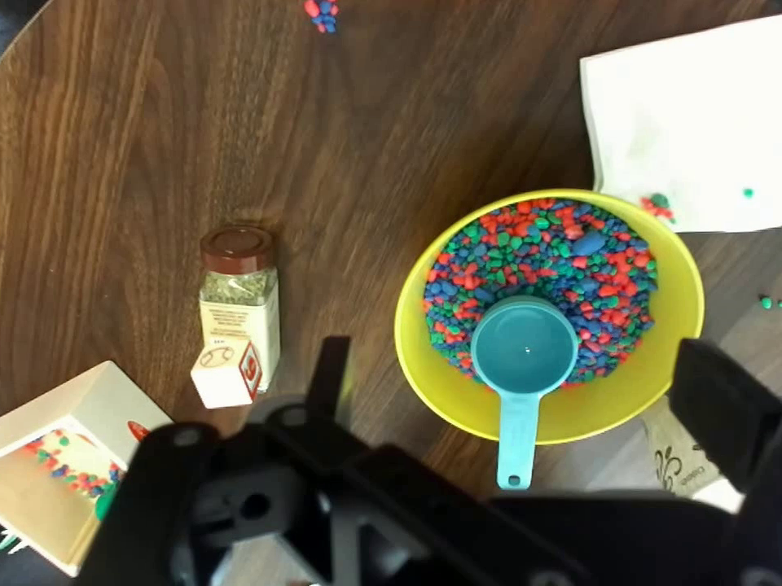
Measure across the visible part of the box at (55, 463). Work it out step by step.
Real size ≈ 15.7 cm
Endpoints: (6, 530), (124, 373)
Size in the image = √((124 - 6)² + (530 - 373)²) = 196 px
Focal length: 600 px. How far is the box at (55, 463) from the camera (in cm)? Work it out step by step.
Depth = focal length × real size / size in the image = 600 × 15.7 / 196 = 48.1 cm
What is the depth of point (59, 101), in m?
0.354
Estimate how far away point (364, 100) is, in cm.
34.8
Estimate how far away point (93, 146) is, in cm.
36.9
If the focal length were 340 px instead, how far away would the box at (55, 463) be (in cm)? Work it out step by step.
Depth = focal length × real size / size in the image = 340 × 15.7 / 196 = 27.2 cm
